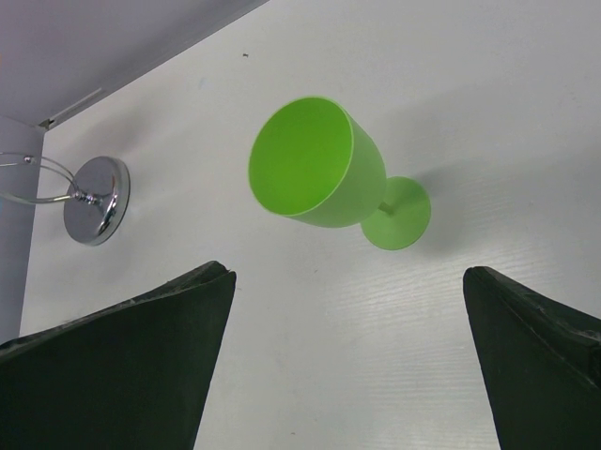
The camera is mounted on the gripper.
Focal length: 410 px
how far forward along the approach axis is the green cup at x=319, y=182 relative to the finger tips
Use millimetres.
Roughly 153 millimetres ahead of the tips.

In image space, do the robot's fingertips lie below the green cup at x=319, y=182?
Yes.

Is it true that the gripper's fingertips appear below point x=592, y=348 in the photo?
No.

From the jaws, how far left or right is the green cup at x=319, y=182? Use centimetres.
Looks like 2.5 centimetres to the left.

